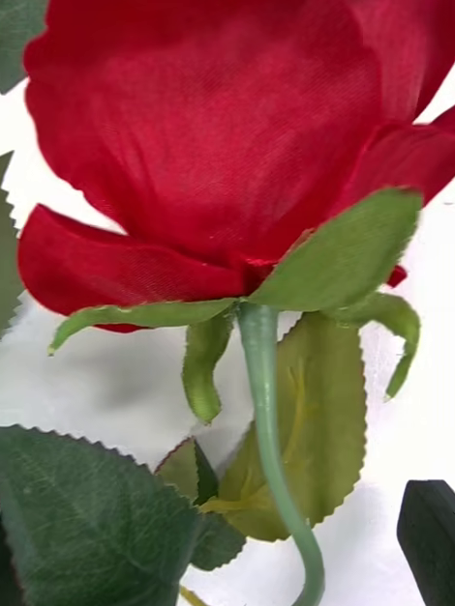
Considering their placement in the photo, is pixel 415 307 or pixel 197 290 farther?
pixel 415 307

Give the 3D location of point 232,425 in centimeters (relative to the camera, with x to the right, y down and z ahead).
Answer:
(0.2, 4.1, 12.5)

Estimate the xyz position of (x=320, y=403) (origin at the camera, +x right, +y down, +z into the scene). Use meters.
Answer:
(0.024, 0.026, 0.097)

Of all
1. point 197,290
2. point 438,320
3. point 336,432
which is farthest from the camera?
point 438,320

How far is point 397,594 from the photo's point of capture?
0.407 feet

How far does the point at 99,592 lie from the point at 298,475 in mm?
51

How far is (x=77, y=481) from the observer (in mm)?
70

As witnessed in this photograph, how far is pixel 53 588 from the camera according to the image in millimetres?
65

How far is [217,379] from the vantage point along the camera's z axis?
4.91 inches

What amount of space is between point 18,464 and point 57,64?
0.07 meters

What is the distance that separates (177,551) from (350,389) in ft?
0.17

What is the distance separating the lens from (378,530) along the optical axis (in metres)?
0.12

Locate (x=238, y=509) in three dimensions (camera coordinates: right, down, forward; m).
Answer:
(0.003, 0.052, 0.095)

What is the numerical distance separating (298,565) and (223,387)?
0.218 feet

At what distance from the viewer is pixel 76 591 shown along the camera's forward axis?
0.218 feet

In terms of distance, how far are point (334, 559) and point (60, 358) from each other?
0.12 metres

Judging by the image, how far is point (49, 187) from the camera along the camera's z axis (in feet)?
0.41

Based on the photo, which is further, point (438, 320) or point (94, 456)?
point (438, 320)

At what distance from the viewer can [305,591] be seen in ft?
0.26

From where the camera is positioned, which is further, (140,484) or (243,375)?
(243,375)

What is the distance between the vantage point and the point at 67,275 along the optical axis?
0.07m

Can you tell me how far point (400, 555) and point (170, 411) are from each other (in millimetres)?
89

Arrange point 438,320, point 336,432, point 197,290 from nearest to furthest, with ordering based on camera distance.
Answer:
point 197,290, point 336,432, point 438,320
